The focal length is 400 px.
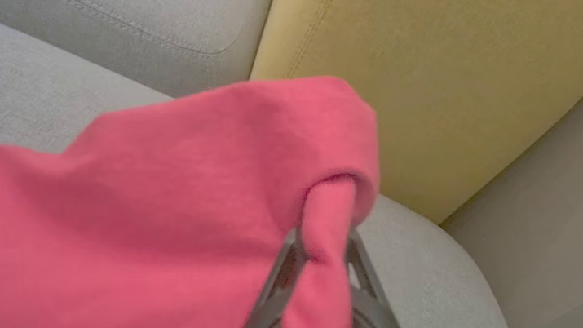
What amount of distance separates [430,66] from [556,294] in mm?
255

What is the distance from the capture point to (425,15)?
0.357 meters

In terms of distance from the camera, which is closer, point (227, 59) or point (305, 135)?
point (305, 135)

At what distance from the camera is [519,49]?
366mm

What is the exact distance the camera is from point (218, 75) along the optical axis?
505 millimetres

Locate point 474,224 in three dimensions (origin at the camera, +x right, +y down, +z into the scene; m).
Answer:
(0.235, 0.077, 0.495)

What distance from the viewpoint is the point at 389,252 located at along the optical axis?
12.69 inches

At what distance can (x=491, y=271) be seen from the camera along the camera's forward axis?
1.464 ft

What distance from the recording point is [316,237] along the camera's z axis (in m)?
0.082

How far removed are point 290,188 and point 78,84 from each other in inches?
9.75

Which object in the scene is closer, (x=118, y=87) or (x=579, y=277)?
(x=118, y=87)

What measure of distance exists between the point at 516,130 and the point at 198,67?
1.189ft

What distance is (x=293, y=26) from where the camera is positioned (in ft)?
1.372

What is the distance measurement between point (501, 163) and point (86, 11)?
1.573 feet

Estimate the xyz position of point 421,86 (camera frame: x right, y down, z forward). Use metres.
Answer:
(0.128, -0.076, 0.397)

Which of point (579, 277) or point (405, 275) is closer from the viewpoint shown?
point (405, 275)

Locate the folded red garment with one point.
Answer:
(40, 288)

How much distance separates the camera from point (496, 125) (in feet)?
1.372
